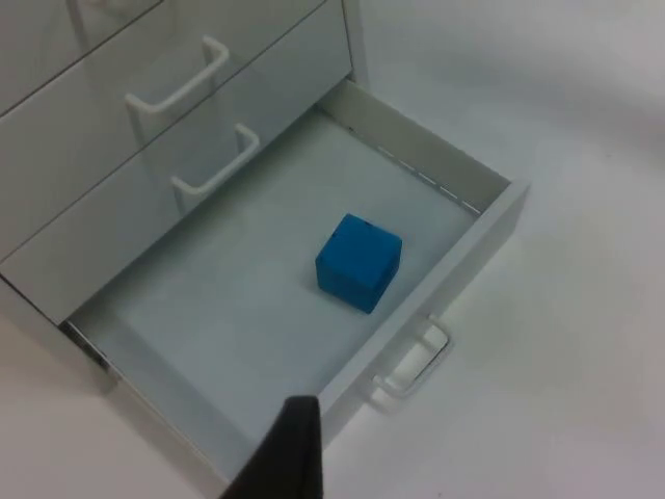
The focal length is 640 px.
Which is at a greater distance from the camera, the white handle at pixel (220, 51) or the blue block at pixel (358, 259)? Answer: The blue block.
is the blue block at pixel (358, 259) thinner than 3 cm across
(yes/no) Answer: No.
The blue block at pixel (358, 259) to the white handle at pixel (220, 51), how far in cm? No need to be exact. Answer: Roughly 17 cm.
